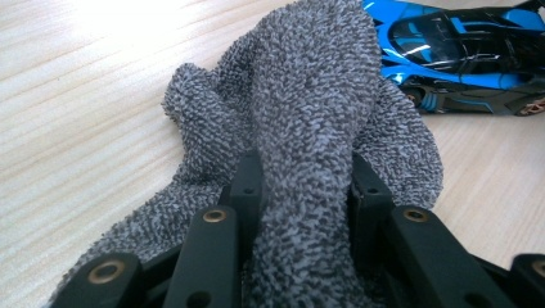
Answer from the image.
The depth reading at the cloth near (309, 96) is 0.076 m.
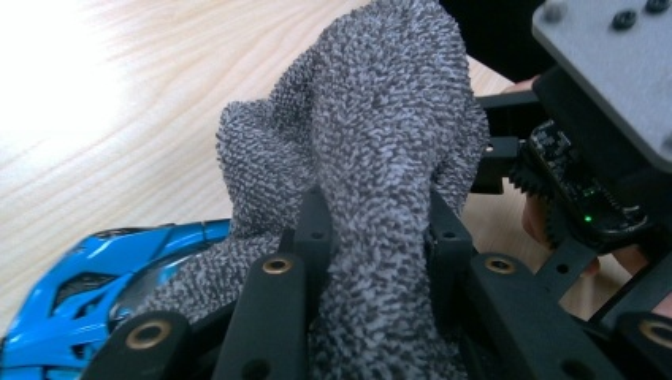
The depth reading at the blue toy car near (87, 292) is 0.115 m.
